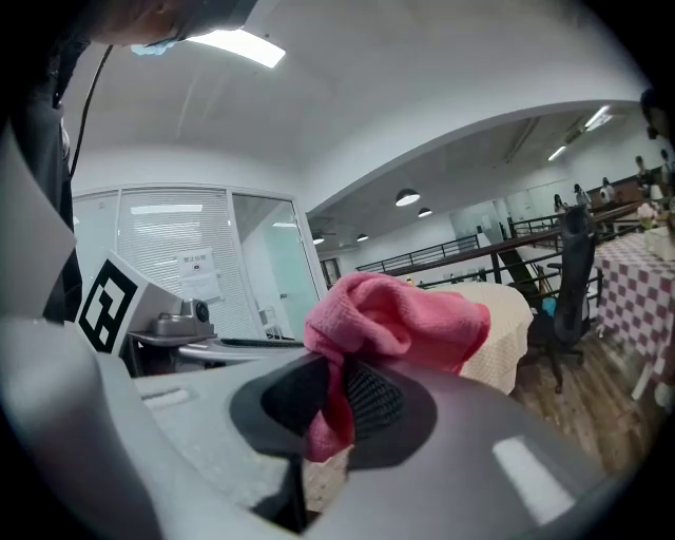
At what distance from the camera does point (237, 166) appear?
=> 1.81 meters.
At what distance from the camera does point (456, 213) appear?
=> 6.36 meters.
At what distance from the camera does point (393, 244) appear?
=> 7.87 meters.
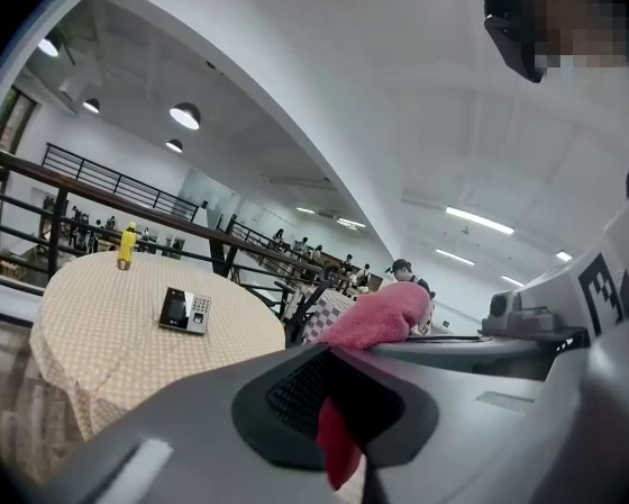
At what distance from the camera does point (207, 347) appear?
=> 0.51 meters.
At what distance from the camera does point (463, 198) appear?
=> 3.24 meters.
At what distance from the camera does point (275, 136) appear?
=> 4.57 meters.
